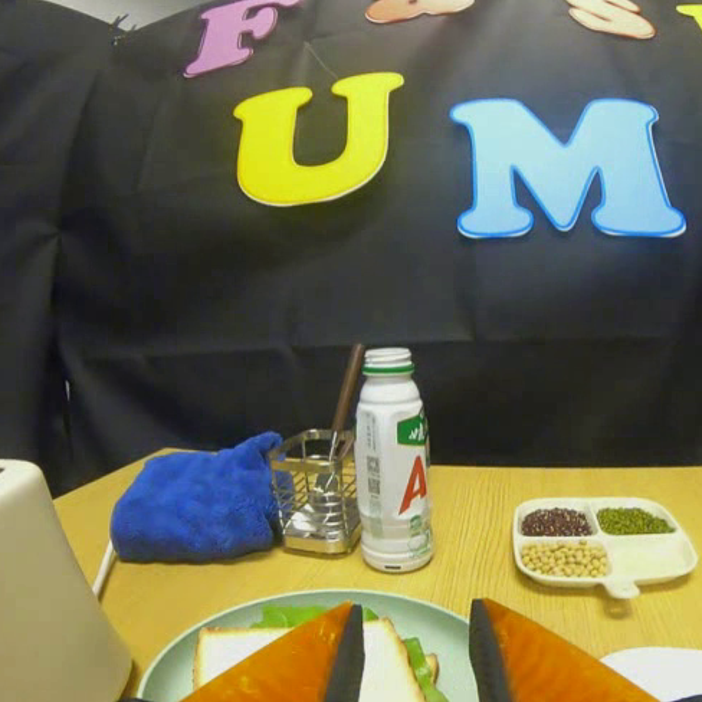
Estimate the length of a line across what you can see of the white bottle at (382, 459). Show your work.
Physical size ~ 5.6 cm
Opposite edges: (356, 460), (428, 458)
Size in the image = sqrt((428 - 356)**2 + (460 - 458)**2) = 72 px
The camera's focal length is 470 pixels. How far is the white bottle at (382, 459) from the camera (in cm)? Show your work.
Distance = focal length * physical size / size in the image = 470 * 5.6 / 72 = 36.6 cm
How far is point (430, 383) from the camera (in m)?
0.717
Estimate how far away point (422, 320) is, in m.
0.697
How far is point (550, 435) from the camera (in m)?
0.716
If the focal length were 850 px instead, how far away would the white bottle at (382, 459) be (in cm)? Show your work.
Distance = focal length * physical size / size in the image = 850 * 5.6 / 72 = 66.1 cm
